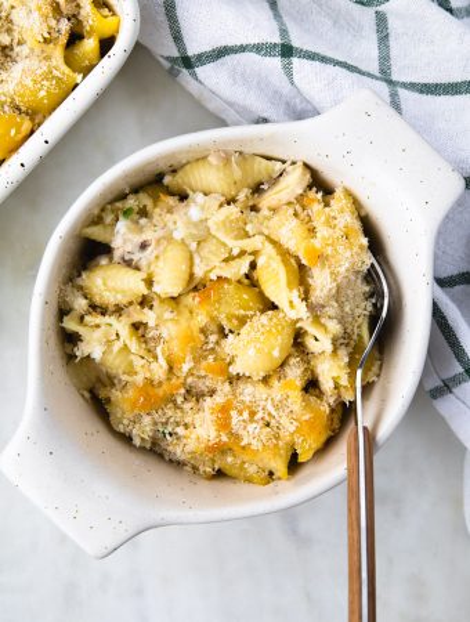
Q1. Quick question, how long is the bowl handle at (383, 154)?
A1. 48 mm.

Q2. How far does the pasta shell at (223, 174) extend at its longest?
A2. 37 mm.

